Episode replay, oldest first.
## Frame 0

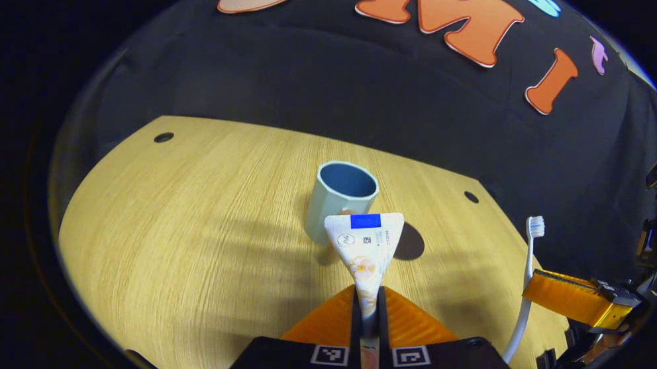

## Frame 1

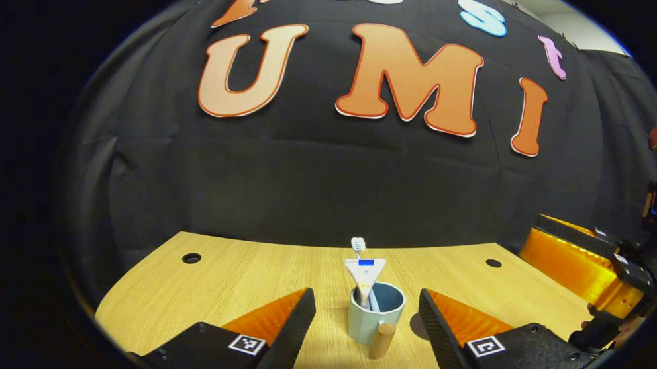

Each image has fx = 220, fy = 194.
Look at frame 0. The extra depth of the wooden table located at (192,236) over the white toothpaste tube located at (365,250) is 0.119 meters.
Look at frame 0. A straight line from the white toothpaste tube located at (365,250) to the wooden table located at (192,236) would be 0.252 meters long.
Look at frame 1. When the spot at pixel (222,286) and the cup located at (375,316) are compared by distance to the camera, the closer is the cup located at (375,316).
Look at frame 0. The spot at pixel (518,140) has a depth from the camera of 0.459 meters.
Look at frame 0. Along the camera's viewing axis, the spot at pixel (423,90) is 0.424 meters out.
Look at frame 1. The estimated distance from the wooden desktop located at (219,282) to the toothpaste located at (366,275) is 0.368 meters.
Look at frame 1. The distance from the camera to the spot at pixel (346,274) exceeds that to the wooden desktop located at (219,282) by 0.078 meters.
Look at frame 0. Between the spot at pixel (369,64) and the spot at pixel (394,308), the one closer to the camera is the spot at pixel (394,308).
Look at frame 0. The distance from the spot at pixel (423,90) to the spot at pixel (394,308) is 0.506 meters.
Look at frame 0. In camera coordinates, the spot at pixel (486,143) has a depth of 0.495 meters.
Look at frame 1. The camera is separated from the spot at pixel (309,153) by 0.518 meters.
